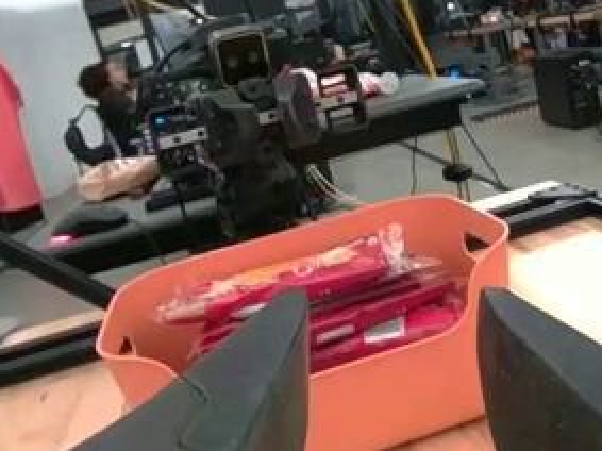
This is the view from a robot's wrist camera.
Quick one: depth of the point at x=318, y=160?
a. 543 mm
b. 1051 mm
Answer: b
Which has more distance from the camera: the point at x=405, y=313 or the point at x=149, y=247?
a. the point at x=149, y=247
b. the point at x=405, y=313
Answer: a
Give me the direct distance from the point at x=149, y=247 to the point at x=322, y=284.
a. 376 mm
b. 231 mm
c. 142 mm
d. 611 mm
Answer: d
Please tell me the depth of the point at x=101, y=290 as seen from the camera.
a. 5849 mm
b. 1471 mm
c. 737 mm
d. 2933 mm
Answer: c
